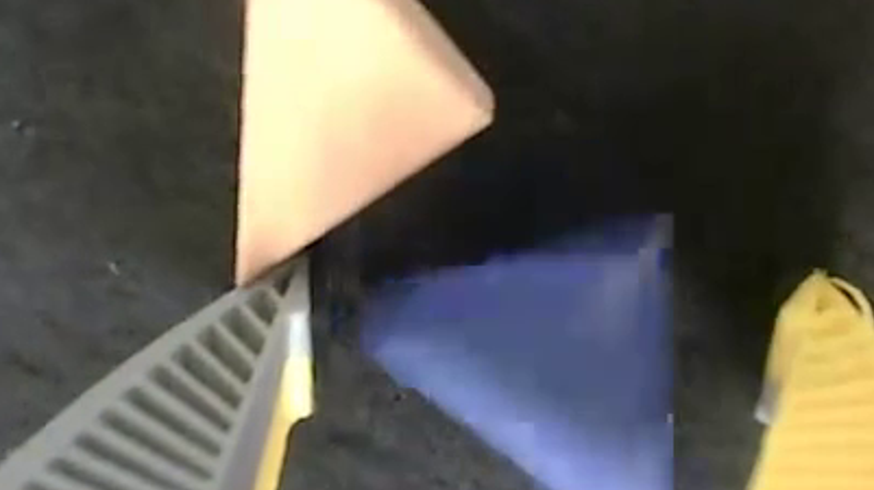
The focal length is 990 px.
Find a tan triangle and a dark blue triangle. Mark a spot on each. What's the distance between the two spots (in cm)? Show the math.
Tan triangle: at (332, 79), depth ≈ 10.1 cm
Dark blue triangle: at (548, 373), depth ≈ 11.0 cm
Difference across the image ≈ 4.0 cm
Depth difference = 11.0 − 10.1 = 0.9 cm
Total distance = √(difference across the image² + depth difference²) = √(4.0² + 0.9²) = 4.1 cm
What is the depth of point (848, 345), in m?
0.105
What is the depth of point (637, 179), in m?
0.110
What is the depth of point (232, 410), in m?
0.099
